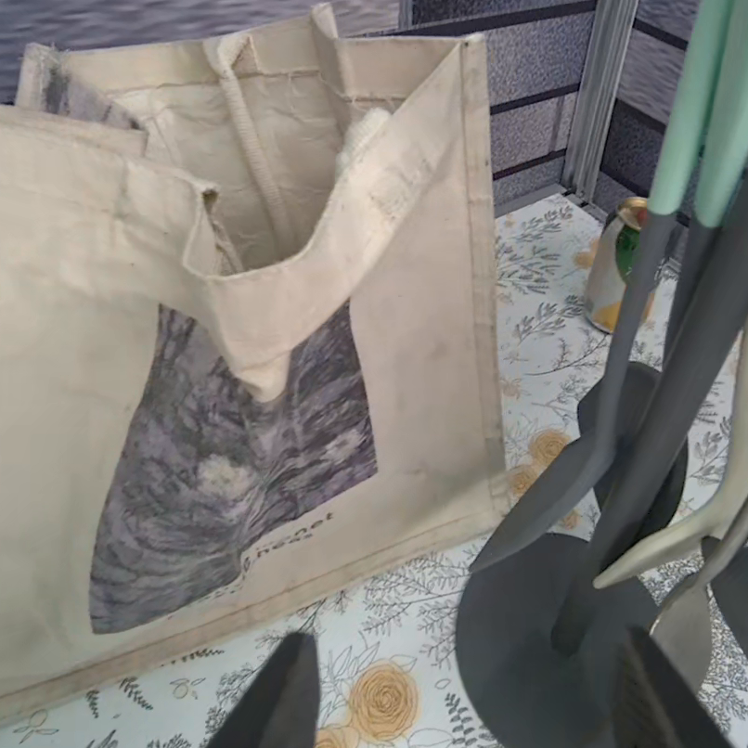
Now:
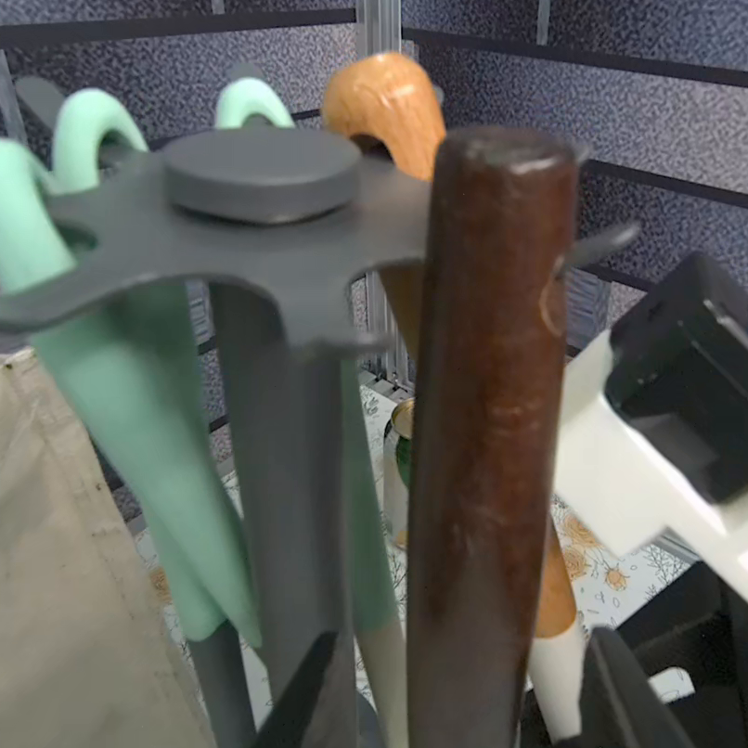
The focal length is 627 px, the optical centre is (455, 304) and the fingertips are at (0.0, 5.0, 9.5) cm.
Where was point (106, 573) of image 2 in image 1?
[467, 234]
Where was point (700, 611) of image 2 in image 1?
out of view
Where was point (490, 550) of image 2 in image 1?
out of view
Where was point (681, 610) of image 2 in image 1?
out of view
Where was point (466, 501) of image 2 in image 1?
out of view
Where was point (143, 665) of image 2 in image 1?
[469, 317]
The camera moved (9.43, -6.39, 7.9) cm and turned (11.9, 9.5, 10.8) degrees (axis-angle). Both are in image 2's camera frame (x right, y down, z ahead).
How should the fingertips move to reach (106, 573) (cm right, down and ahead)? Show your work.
Same point in image 1: (467, 234)
Lens distortion: small
With the camera's turn undone = (467, 234) rotated by (-11.9, -9.5, -10.8) degrees = (362, 373)
Disparity in x = 362 - 106 = 256 px
Pixels from centre = 362 - 455 = -93 px
Depth = (focal length × move right - pixels from centre × move ahead) / disparity = (627 × 9.43 - (-93) × 7.9) / 256 = (5912.61 - (-734.7)) / 256 = 6647.31 / 256 = 26.0 cm
Right of the camera ≈ -14.6 cm
Down from the camera ≈ 10.5 cm
From the fingertips = (right, down, depth) - fingertips = (-14.6, 10.5, 26.0) - (0.0, 5.0, 9.5) = (-14.6, 5.5, 16.5) cm
Between the fingers? no
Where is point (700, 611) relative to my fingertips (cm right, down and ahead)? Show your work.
Same point in image 1: out of view, so can't triangulate
Depth by eye ≈ 15.6 cm
Right of the camera ≈ 6.1 cm
Down from the camera ≈ 7.2 cm
From the fingertips = (right, down, depth) - fingertips = (6.1, 7.2, 15.6) - (0.0, 5.0, 9.5) = (6.1, 2.2, 6.1) cm
Between the fingers? no
